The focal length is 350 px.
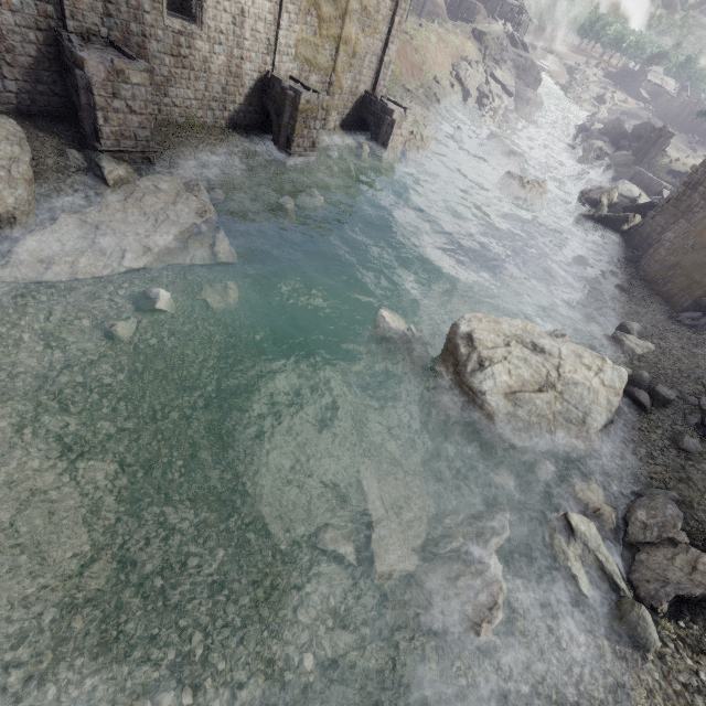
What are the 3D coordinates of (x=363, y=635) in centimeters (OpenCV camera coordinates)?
(24, 636, 794)

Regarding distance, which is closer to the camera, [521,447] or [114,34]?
[521,447]

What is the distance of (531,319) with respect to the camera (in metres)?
18.8

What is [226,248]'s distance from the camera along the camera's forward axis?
47.6 feet

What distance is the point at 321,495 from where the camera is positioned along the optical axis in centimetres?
1000

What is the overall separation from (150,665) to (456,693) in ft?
20.1

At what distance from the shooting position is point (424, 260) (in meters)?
20.8

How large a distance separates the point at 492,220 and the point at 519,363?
19231 mm

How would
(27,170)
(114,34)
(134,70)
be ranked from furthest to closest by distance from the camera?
(114,34)
(134,70)
(27,170)

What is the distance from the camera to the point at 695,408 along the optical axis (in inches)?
545

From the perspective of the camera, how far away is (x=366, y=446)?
11.5m

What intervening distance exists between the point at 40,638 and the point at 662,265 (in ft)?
102

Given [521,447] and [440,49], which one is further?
[440,49]

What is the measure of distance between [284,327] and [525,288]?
605 inches

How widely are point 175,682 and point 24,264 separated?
39.5 feet

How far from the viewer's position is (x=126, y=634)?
6949mm

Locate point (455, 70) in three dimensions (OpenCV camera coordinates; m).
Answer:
(14.62, -40.55, 50.59)

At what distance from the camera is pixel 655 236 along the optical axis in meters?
24.9

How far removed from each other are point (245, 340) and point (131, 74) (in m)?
11.0

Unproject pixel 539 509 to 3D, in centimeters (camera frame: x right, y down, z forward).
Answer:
(571, 477, 1078)

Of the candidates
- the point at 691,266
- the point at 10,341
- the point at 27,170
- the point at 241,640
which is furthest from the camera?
the point at 691,266

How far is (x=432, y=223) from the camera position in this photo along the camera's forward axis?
79.3 ft

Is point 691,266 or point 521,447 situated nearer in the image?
point 521,447
